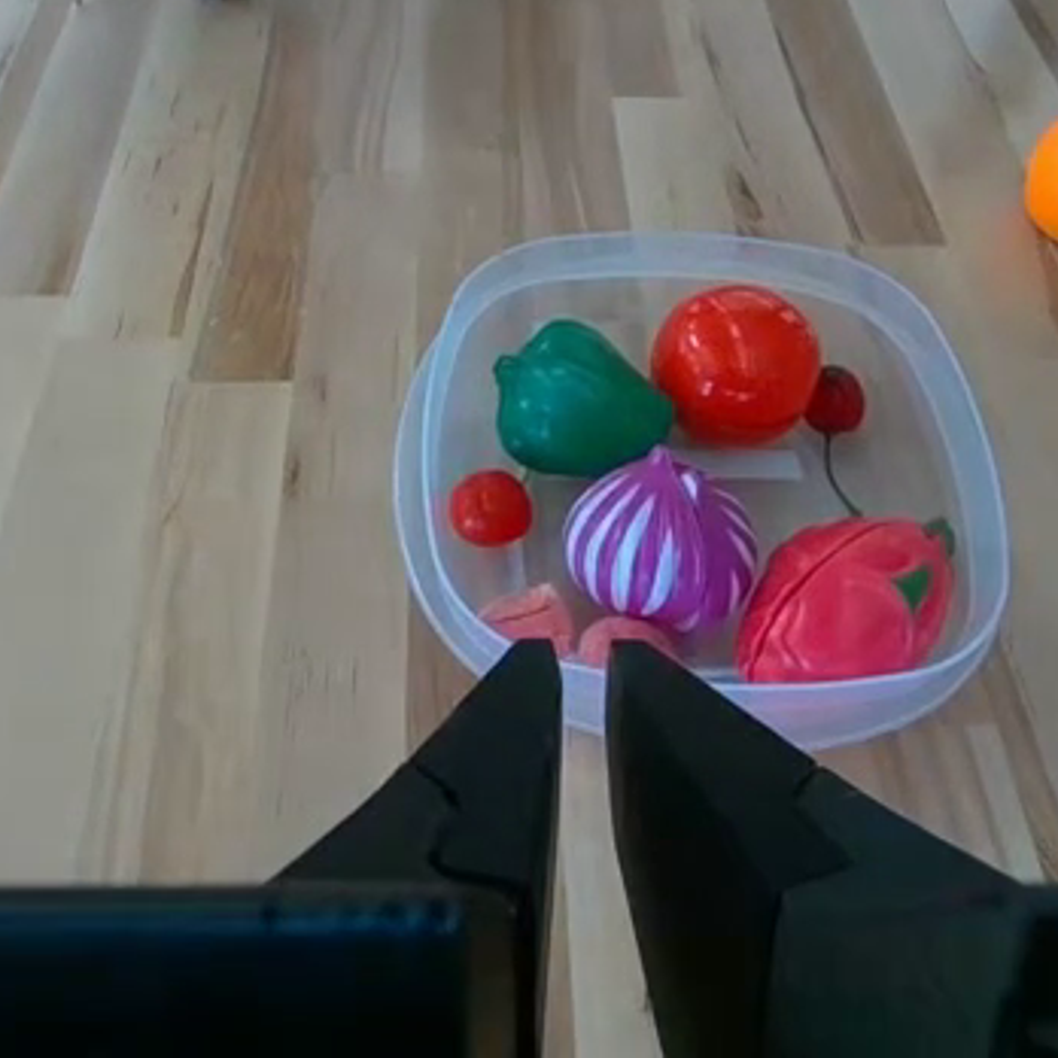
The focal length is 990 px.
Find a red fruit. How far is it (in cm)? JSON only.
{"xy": [843, 621], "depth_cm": 26.6}
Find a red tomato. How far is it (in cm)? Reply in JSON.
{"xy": [734, 354], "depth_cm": 31.1}
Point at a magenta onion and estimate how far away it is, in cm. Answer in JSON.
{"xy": [661, 545], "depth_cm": 28.2}
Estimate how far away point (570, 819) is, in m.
0.282
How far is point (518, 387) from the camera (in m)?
0.317
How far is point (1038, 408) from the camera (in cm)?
36.8
